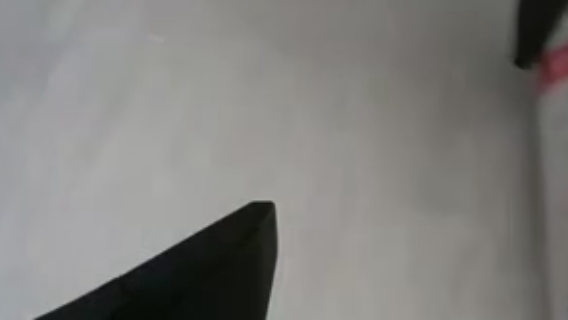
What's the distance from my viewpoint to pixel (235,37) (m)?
0.256 m.
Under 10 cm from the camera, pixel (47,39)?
No.
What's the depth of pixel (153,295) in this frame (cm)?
7.4 cm.
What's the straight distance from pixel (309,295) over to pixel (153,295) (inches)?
5.8 in.
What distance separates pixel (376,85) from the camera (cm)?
26.0 cm.
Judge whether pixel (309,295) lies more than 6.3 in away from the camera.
Yes.
